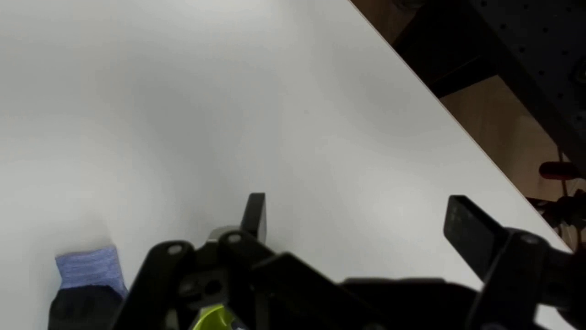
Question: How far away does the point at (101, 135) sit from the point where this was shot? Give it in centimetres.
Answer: 38.6 centimetres.

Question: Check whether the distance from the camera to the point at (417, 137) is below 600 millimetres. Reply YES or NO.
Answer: YES.

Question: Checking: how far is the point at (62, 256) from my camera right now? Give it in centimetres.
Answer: 38.1 centimetres.

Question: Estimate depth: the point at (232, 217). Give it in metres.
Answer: 0.385 metres.

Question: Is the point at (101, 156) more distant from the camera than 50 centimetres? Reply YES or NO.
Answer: NO.

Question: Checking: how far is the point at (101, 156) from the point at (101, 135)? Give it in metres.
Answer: 0.024 metres.

